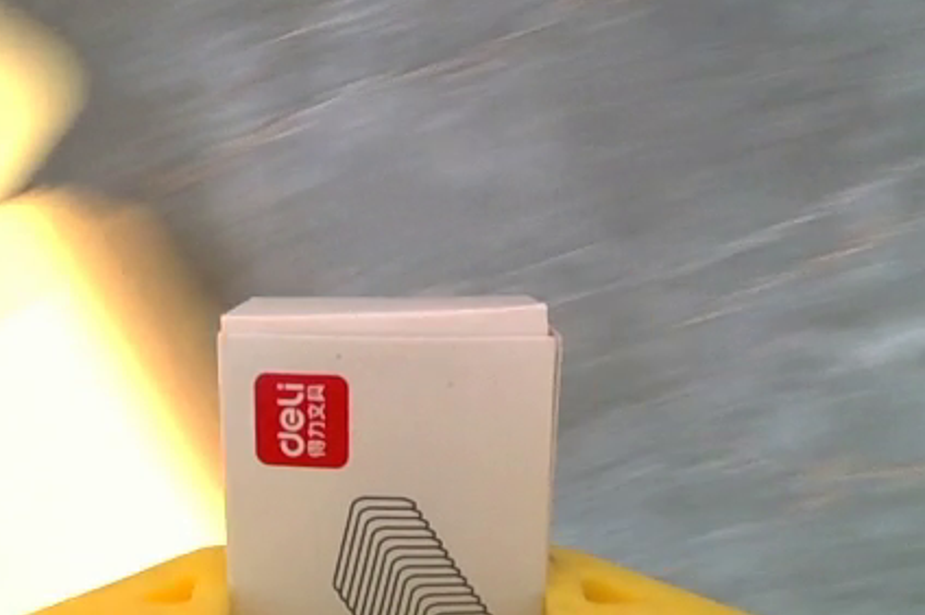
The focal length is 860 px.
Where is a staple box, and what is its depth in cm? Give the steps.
Position in the image: (389, 539)
Edges: (230, 547), (546, 547)
Size in pixels = 546 − 230 = 316 px
Real size ≈ 2.9 cm
Distance = focal length × real size ÷ size in pixels = 860 × 2.9 ÷ 316 = 7.9 cm
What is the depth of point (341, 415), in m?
0.076
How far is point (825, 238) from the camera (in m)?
0.176
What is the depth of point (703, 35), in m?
0.180
